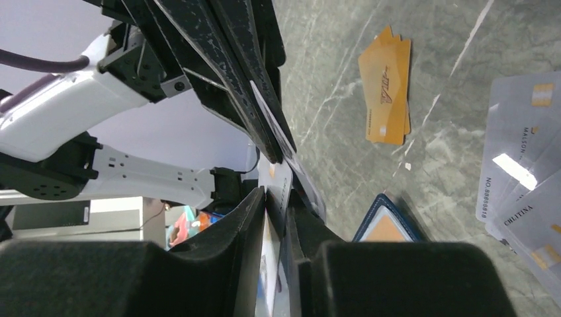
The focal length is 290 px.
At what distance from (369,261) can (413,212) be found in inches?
8.74

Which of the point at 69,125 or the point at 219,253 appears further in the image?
the point at 69,125

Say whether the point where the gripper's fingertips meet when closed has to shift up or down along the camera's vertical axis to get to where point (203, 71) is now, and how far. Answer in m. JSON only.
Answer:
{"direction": "up", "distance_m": 0.063}

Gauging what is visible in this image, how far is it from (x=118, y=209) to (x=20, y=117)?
0.870 m

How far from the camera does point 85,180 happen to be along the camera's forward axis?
0.381m

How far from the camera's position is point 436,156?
0.682 feet

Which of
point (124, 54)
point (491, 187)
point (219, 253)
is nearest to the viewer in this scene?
point (219, 253)

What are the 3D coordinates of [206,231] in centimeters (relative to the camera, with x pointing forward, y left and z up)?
(8.8, 2.5, -2.3)

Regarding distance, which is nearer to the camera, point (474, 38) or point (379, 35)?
point (474, 38)

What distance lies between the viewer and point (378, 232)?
248 millimetres

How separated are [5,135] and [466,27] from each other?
1.382ft

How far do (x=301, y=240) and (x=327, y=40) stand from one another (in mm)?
344

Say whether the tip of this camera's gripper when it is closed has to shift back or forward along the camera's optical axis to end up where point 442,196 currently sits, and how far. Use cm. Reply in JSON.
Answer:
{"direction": "forward", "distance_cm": 5.4}

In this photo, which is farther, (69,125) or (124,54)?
(69,125)

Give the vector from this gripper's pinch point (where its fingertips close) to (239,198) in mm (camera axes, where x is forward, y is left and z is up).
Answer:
(402, 84, -61)

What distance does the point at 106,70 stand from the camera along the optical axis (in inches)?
9.61

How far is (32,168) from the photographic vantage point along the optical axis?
0.328m

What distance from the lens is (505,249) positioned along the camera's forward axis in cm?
16.2

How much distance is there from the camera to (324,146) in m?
0.387

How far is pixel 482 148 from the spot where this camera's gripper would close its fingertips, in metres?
0.130

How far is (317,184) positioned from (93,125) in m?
0.282

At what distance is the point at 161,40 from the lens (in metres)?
0.165

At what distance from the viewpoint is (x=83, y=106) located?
10.94 inches

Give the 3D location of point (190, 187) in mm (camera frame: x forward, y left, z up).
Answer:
(489, 162, -52)

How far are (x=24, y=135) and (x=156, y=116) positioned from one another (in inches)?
18.39

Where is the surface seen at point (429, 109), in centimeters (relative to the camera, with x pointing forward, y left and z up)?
(21.3, -10.7, 3.6)

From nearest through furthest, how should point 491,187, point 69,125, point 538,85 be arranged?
point 538,85 → point 491,187 → point 69,125
